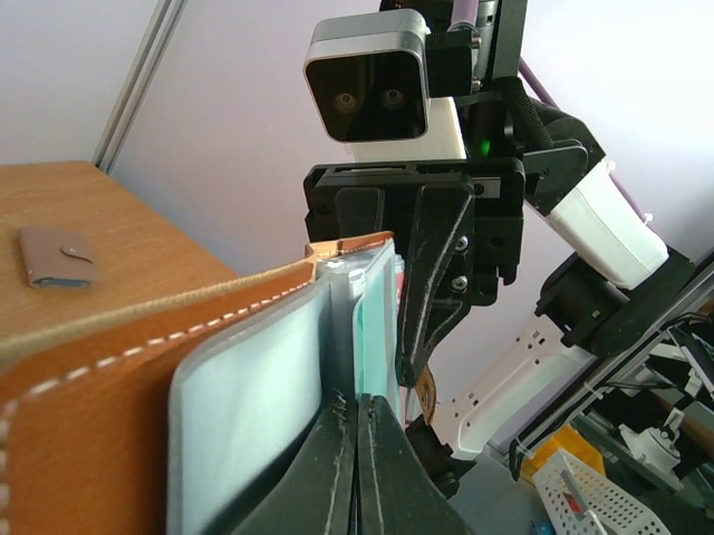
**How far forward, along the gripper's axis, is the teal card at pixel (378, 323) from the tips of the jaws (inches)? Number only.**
1.0

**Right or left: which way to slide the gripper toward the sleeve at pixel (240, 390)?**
left

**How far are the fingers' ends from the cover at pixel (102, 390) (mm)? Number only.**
58

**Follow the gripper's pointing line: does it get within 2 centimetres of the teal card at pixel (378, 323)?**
Yes

